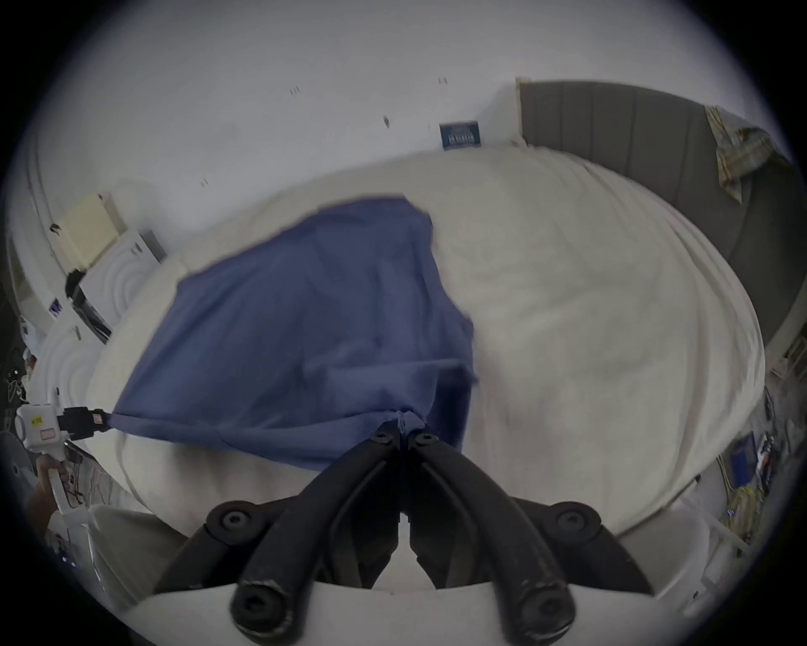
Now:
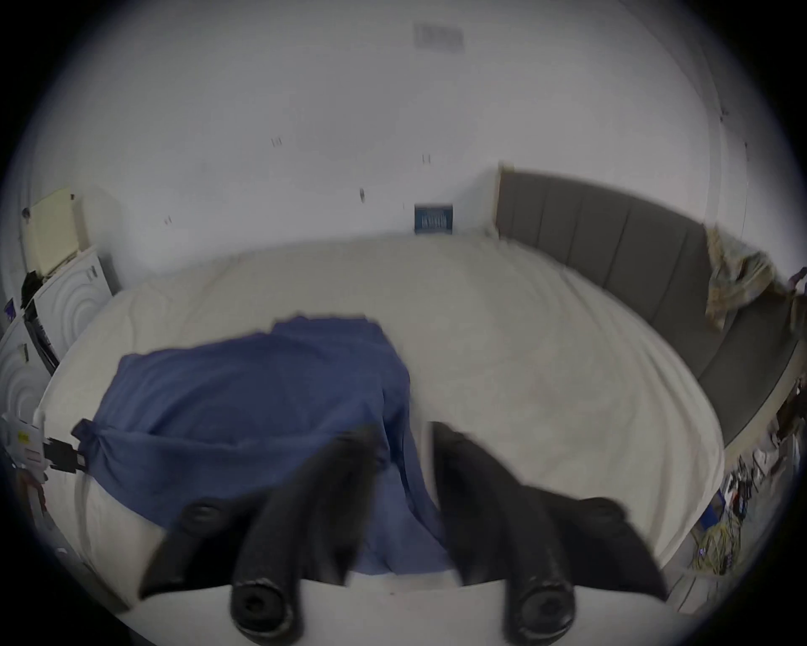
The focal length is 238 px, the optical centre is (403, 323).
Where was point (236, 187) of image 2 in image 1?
[265, 137]
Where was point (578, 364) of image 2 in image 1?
[599, 225]
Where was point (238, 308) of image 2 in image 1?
[283, 222]
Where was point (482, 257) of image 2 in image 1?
[507, 158]
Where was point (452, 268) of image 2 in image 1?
[477, 166]
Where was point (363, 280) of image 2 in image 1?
[394, 182]
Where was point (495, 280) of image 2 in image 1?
[518, 170]
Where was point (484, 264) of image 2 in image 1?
[509, 162]
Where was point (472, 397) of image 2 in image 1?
[492, 240]
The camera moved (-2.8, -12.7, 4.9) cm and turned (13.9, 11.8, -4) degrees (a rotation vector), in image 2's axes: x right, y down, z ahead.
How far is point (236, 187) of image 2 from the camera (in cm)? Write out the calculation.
Same point in image 1: (265, 137)
Lens distortion: too large to triangulate
Estimated depth ≈ 74.1 cm
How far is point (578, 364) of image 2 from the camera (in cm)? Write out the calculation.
Same point in image 1: (599, 225)
Lens distortion: too large to triangulate
Estimated depth ≈ 31.9 cm
